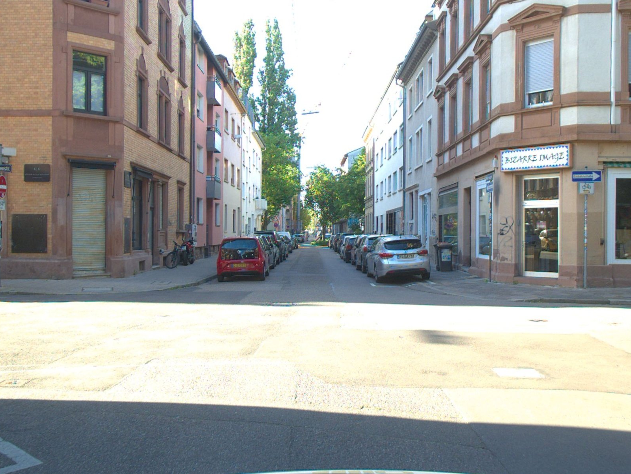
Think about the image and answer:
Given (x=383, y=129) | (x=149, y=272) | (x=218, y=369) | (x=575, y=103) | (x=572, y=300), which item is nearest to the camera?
(x=218, y=369)

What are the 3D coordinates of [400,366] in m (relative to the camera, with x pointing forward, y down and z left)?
(7.27, 1.41, -0.98)

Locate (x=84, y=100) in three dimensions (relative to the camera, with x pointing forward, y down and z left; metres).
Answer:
(19.92, -4.03, 7.16)

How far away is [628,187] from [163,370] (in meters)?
14.9

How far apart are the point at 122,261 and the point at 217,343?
1245 centimetres

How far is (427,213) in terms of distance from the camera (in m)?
32.2

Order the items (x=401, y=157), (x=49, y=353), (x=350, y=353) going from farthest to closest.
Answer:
(x=401, y=157) → (x=49, y=353) → (x=350, y=353)

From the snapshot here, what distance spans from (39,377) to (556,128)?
15.4 metres

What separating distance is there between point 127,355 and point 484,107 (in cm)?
1693

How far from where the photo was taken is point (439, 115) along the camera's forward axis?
29.3 m

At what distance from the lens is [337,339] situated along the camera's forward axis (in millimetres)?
9170

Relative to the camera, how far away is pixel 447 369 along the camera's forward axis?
23.7 feet

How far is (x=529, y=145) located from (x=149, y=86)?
13.6m

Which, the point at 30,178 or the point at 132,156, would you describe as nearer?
the point at 30,178

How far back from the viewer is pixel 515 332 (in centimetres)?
993

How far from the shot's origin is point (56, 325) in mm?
10936

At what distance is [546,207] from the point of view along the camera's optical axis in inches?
735

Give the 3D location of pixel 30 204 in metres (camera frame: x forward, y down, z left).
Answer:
(19.23, -0.92, 8.53)

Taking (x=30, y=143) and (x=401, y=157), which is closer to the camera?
(x=30, y=143)

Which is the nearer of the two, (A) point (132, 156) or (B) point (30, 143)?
(B) point (30, 143)

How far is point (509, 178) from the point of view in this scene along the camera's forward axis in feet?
63.2

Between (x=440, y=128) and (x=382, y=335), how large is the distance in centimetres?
2124

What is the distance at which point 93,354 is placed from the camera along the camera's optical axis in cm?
841
